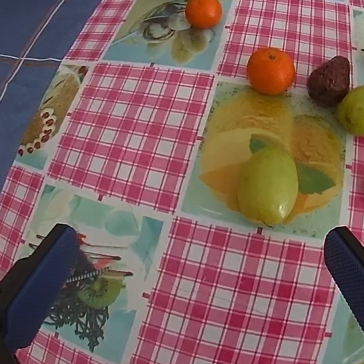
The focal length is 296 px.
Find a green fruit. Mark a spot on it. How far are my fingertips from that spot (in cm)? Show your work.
Where the fingertips would meet: pixel (197, 216), depth ≈ 13.1 cm
Green fruit: pixel (267, 185), depth ≈ 17.5 cm
Forward = object depth - fingertip depth = 17.5 - 13.1 = 4.4 cm
Right of the fingertips ≈ 4.3 cm
Down from the fingertips ≈ -0.7 cm
Straight-line distance = √(forward² + right² + down²) = √(4.4² + 4.3² + (-0.7)²) = 6.2 cm
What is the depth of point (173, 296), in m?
0.178
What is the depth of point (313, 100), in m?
0.229
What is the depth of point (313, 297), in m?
0.165
